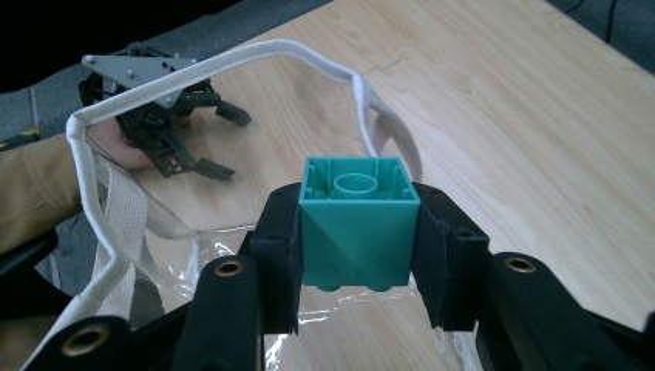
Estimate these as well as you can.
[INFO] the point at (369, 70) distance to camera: 44.1 cm.
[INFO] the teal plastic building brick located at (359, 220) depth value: 9.2 cm.
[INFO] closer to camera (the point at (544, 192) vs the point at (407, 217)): The point at (407, 217).
